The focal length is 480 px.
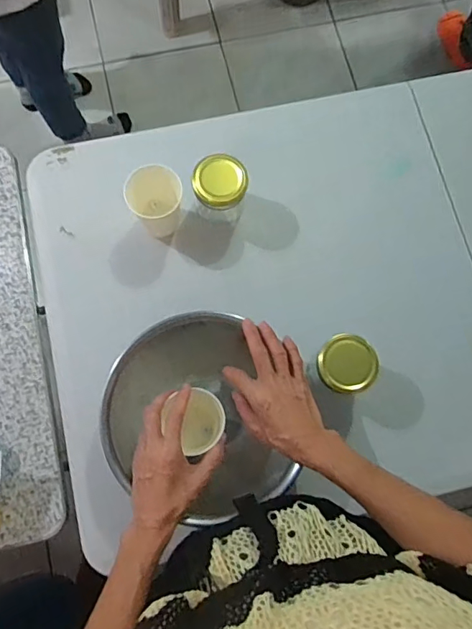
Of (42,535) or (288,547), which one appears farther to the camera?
(42,535)

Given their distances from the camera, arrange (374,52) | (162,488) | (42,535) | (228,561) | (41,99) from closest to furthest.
(228,561), (162,488), (42,535), (41,99), (374,52)

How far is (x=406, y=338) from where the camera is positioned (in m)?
0.693

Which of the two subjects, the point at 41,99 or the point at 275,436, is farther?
the point at 41,99

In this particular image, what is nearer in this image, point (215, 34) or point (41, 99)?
point (41, 99)

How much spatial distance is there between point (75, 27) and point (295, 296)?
4.500 feet

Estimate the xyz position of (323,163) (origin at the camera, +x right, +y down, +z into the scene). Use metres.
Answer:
(0.136, -0.235, 0.755)

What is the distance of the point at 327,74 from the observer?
1.520m

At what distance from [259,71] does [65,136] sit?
65.3 centimetres

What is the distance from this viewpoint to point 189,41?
5.009 ft

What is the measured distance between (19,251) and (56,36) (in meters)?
0.649

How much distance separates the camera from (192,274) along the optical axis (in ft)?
2.212

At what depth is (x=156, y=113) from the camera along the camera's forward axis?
4.988 ft

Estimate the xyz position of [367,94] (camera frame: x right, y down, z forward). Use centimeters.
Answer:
(20.3, -34.1, 75.2)

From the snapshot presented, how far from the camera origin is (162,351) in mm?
603

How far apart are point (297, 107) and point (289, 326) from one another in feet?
1.150

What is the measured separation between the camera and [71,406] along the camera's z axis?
621 mm

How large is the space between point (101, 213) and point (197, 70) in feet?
3.467

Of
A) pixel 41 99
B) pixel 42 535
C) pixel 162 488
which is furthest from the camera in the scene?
pixel 41 99

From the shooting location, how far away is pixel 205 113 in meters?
1.504

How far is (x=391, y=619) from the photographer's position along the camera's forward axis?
0.282 meters

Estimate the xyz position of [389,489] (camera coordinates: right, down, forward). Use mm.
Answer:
(145, 165, 456)

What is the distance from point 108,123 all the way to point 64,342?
99.6 cm
